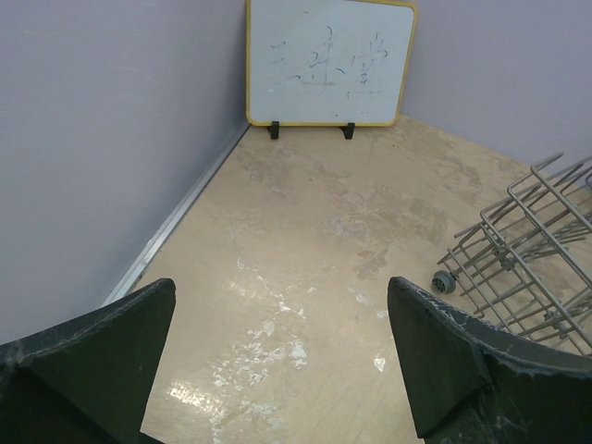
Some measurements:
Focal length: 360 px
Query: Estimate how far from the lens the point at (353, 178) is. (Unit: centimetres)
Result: The camera is 64.3 cm from the point at (353, 178).
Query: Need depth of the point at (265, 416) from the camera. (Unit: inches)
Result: 16.4 in from the camera.
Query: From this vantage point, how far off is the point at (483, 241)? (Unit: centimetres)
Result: Approximately 61.8 cm.
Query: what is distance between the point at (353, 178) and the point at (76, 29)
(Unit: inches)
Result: It's about 17.9 in.
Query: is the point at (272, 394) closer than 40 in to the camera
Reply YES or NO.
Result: YES
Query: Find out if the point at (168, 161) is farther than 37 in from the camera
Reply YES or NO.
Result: NO
